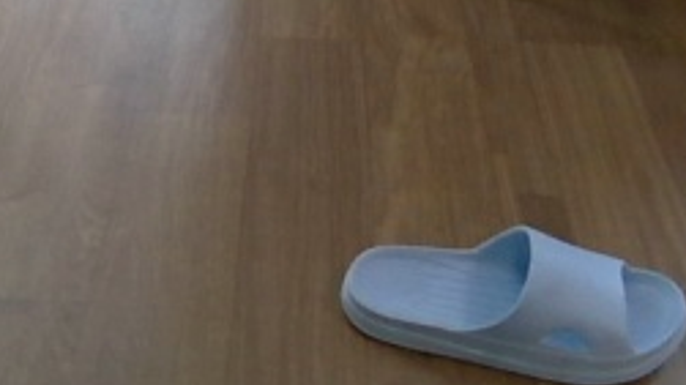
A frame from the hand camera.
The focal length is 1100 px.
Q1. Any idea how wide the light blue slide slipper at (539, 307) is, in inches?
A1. 3.7 inches

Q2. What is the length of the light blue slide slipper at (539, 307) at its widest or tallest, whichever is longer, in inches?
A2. 9.0 inches

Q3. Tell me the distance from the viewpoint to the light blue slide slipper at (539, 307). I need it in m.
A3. 0.724 metres

